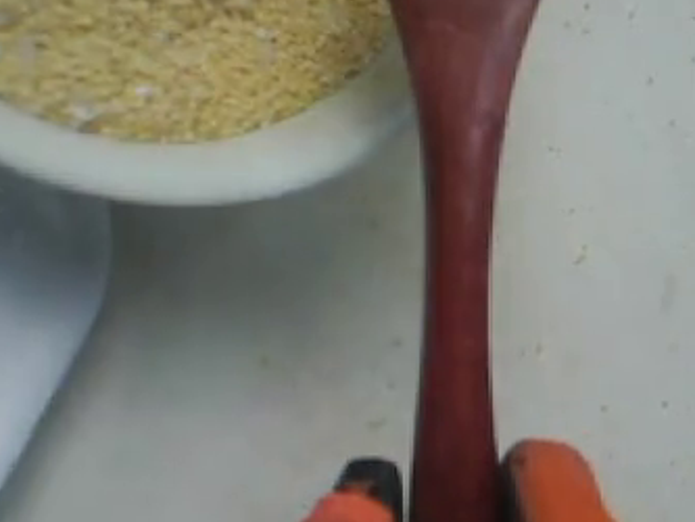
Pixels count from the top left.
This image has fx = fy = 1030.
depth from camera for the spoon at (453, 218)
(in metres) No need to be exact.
About 0.11 metres from the camera.
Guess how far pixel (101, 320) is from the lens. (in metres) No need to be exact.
Its depth is about 0.20 metres.
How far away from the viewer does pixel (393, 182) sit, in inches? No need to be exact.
It's about 9 inches away.
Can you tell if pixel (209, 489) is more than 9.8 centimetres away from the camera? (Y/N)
Y
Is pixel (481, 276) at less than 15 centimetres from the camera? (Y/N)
Y
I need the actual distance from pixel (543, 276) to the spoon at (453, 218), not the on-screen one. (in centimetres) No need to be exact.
Around 15 centimetres.
